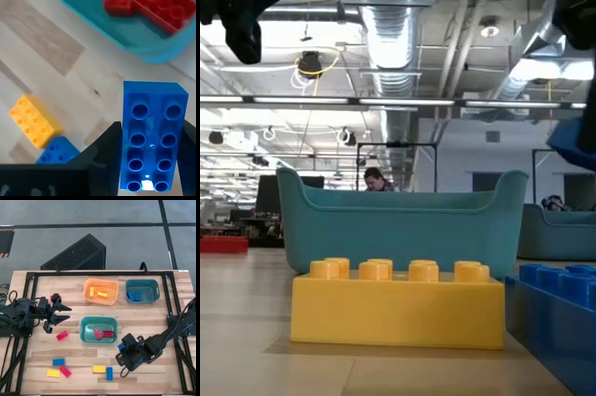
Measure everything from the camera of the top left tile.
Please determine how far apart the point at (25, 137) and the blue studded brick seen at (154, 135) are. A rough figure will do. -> About 21 cm
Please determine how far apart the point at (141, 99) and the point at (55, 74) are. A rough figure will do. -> About 18 cm
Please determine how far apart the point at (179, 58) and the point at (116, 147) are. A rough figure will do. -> About 14 cm
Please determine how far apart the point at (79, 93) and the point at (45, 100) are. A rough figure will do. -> About 5 cm
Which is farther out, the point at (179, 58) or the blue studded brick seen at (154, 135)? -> The point at (179, 58)
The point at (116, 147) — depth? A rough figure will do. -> About 7 cm
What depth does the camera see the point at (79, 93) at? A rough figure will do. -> About 23 cm
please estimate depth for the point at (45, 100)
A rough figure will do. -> About 25 cm
